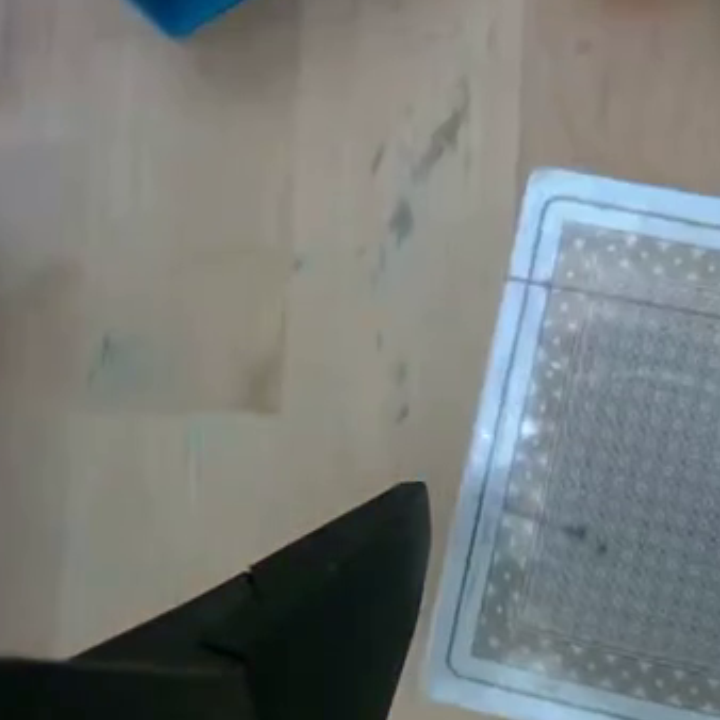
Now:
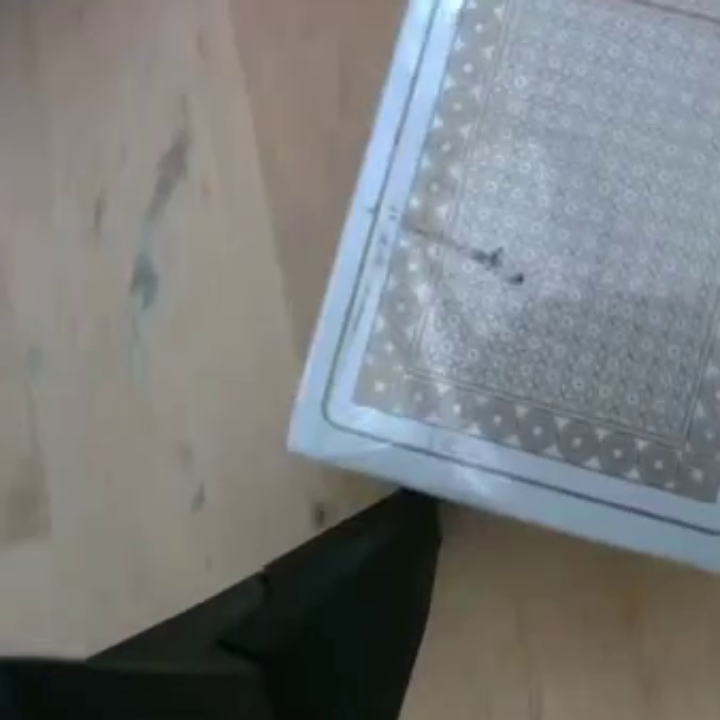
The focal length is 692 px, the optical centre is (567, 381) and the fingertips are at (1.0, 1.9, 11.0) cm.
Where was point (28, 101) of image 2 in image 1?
[342, 63]
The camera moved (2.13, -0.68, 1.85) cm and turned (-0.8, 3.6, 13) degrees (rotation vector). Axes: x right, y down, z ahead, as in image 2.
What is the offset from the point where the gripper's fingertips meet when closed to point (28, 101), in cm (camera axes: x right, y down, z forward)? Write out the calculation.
In image 1: (342, 63)
Lens distortion: small
Without the rotation = (342, 63) rotated by (0.8, -3.6, -13) degrees = (222, 109)
Disparity in x = 222 − 28 = 194 px
Pixels from centre = 222 − 567 = -345 px
Depth = (focal length × move right − pixels from centre × move ahead) ÷ disparity = (692 × 2.13 − (-345) × 1.85) ÷ 194 = (1473.96 − (-638.25)) ÷ 194 = 2112.21 ÷ 194 = 10.9 cm
Right of the camera = (x − centre x) × depth ÷ focal length = (28 − 567) × 10.9 ÷ 692 = -8.5 cm
Down from the camera = (y − centre y) × depth ÷ focal length = (101 − 381) × 10.9 ÷ 692 = -4.4 cm
Offset = (right, down, depth) − fingertips = (-8.5, -4.4, 10.9) − (1.0, 1.9, 11.0) = (-9.5, -6.3, -0.1) cm
Between the fingers? no
